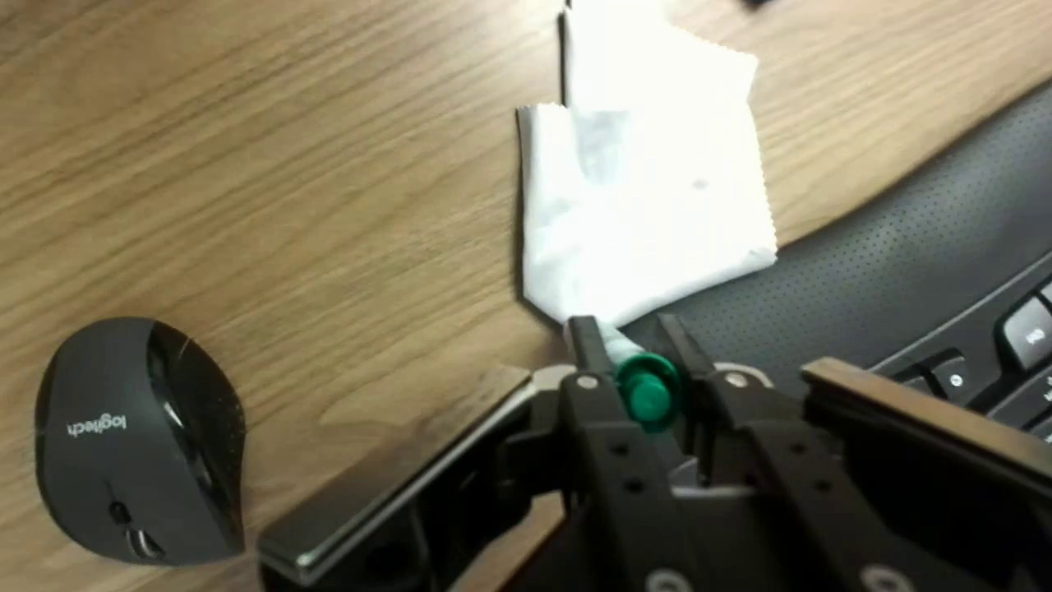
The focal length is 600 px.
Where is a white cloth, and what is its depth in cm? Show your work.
Pixel: (657, 181)
Edge pixels: (520, 164), (759, 159)
Apparent size = sqrt((759 - 520)^2 + (164 - 159)^2) = 239 px
Physical size: about 10.3 cm
Depth = focal length * physical size / apparent size = 600 * 10.3 / 239 = 25.9 cm
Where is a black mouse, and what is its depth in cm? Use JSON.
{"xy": [135, 444], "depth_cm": 21.3}
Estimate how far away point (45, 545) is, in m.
0.252
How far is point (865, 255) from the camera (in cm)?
26.7
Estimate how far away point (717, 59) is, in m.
0.252
